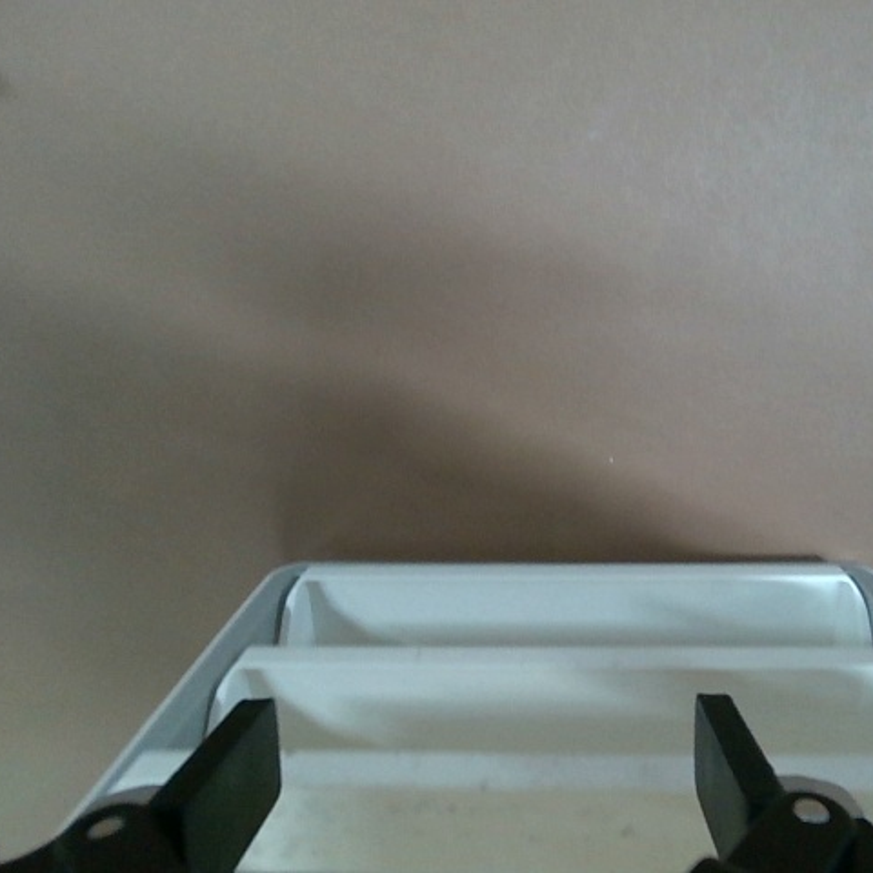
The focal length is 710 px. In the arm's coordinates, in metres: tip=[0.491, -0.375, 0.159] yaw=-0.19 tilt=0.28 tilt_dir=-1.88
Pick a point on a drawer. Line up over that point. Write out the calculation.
Drawer: at (573, 701)
Going straight down, the gripper lands at: (522, 452)
Offset right in the picture ≈ 0.021 m
Offset up in the picture ≈ -0.060 m
Picture right, in the arm's axes = (cos(yaw), sin(yaw)) = (cos(-0.19), sin(-0.19)) = (0.982, -0.189)
Picture up, in the arm's axes = (-sin(yaw), cos(yaw)) = (0.189, 0.982)
Move = offset right × picture right + offset up × picture up = 0.021 × (0.982, -0.189) + (-0.060) × (0.189, 0.982) = (0.009, -0.063) m
New position = tip + move = (0.491, -0.375) + (0.009, -0.063) = (0.500, -0.438) m
Distance to move = √(0.009² + (-0.063)²) = 0.064 m
Lined up before the move (within 0.02 m)? 0.064 ≥ 0.02, so no
